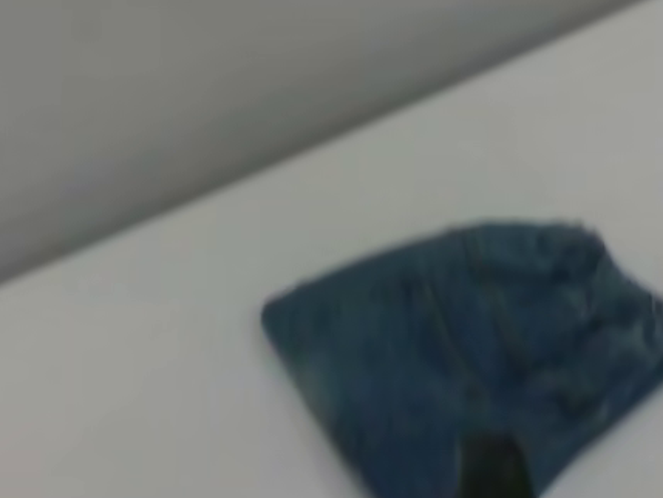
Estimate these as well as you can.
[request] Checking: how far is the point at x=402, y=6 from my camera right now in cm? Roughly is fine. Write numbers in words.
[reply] eighty-nine centimetres
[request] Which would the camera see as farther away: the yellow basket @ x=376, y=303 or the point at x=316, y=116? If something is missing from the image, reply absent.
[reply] absent
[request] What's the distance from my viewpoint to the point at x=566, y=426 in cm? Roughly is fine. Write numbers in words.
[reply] sixty-eight centimetres
